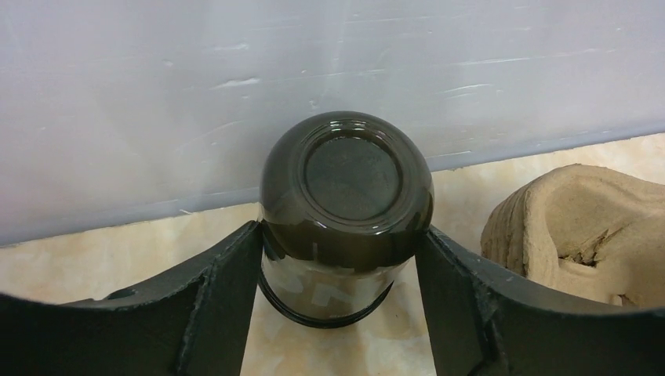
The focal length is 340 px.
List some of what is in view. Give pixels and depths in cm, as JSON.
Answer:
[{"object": "cup", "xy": [346, 179], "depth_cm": 11.8}]

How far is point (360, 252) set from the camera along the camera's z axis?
0.110 meters

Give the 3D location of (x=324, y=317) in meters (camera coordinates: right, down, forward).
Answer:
(-0.007, 0.064, 0.167)

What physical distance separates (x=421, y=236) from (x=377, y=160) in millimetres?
32

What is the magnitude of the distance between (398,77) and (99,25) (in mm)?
113

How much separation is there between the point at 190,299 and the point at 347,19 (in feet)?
0.340

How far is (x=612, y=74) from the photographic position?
19.6 centimetres

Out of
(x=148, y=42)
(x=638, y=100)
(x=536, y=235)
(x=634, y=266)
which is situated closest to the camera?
(x=148, y=42)

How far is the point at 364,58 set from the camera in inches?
5.49

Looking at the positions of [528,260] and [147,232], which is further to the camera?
[147,232]

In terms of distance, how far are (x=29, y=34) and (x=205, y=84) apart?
51 mm

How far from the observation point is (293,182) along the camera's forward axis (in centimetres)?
11.4

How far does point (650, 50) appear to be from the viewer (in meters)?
0.185

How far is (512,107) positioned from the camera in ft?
0.657

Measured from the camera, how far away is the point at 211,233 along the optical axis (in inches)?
7.69

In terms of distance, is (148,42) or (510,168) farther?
(510,168)

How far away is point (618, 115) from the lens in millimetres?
246

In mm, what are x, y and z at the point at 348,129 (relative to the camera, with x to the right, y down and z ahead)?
(4, -22, 127)
